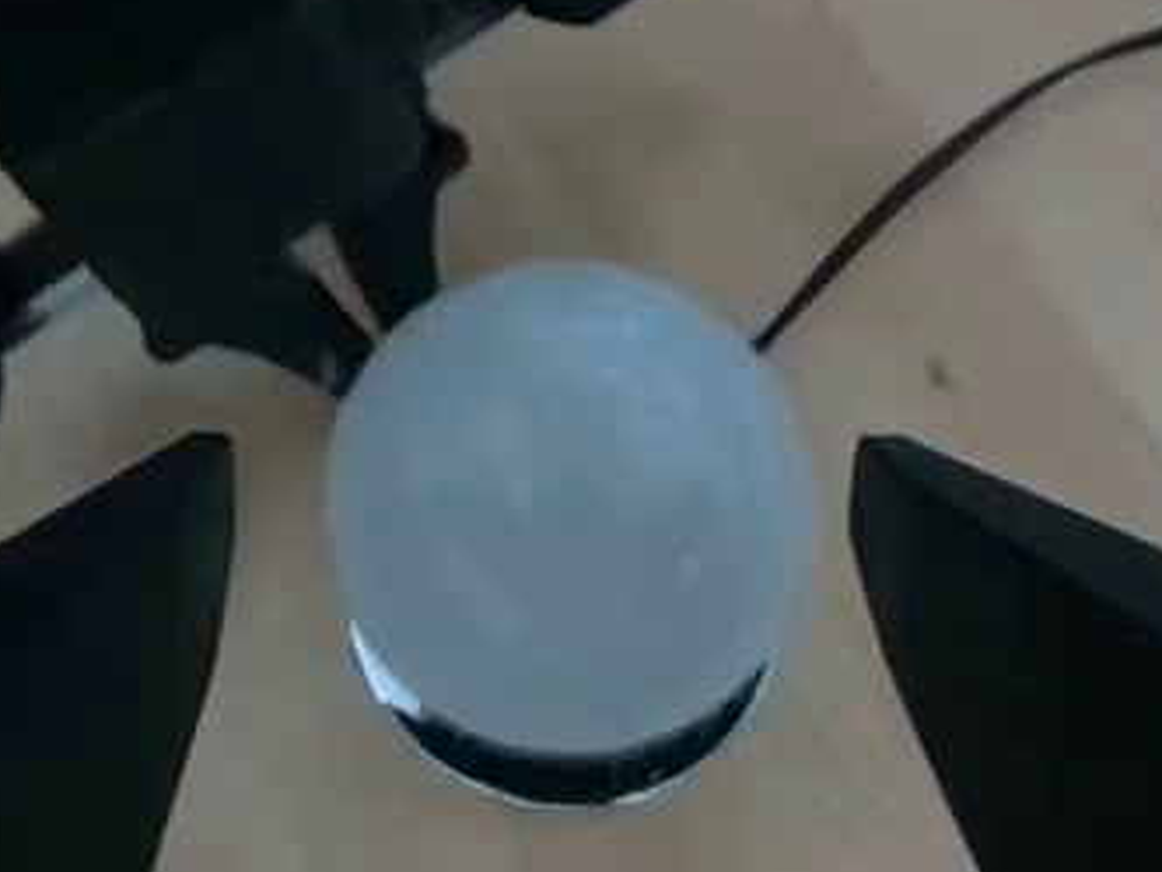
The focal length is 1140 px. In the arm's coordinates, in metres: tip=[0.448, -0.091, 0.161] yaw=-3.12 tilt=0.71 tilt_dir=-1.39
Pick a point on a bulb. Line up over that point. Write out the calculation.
Bulb: at (568, 481)
Where the gripper would land: (545, 500)
Offset right in the picture ≈ 0.003 m
Offset up in the picture ≈ 0.002 m
Picture right, in the arm's axes = (cos(yaw), sin(yaw)) = (cos(-3.12), sin(-3.12)) = (-1.000, -0.022)
Picture up, in the arm's axes = (-sin(yaw), cos(yaw)) = (0.022, -1.000)
Move = offset right × picture right + offset up × picture up = 0.003 × (-1.000, -0.022) + 0.002 × (0.022, -1.000) = (-0.003, -0.002) m
Target = tip + move = (0.448, -0.091) + (-0.003, -0.002) = (0.445, -0.093) m
Distance to move = √((-0.003)² + (-0.002)²) = 0.004 m
Lined up before the move (within 0.02 m)? 0.004 < 0.02, so yes
